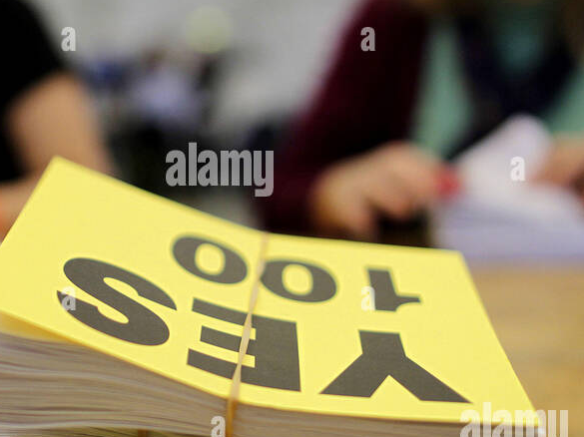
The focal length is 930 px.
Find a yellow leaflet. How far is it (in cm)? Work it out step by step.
Location: (206, 295)
Edge pixels: (3, 244), (513, 373)
Size in the image = sqrt((513 - 3)**2 + (373 - 244)**2) = 526 px
Physical size ~ 21.5 cm
Depth = focal length * physical size / size in the image = 930 * 21.5 / 526 = 38.0 cm
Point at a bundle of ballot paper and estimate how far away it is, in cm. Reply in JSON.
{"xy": [177, 377], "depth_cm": 32.9}
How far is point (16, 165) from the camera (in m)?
1.085
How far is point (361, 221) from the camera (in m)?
0.886
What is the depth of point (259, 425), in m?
0.337
